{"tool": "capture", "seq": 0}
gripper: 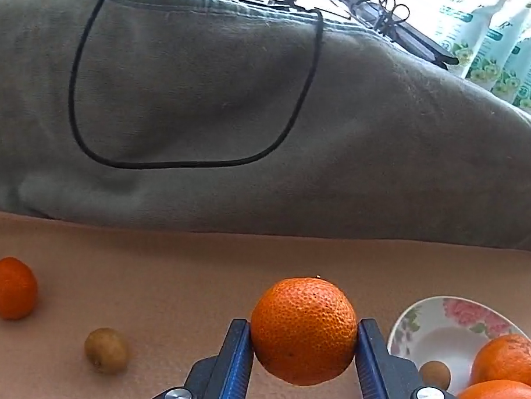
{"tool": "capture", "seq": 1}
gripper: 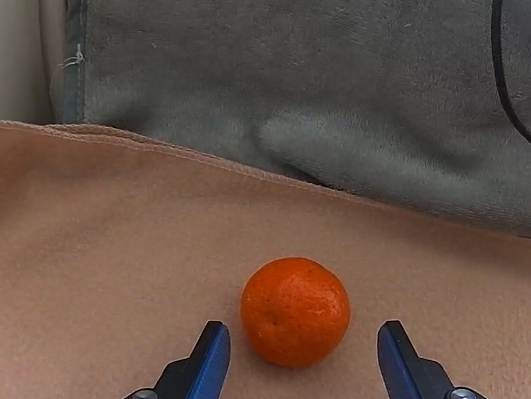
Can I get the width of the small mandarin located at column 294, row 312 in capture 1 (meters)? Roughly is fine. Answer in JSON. {"result_m": 0.04}
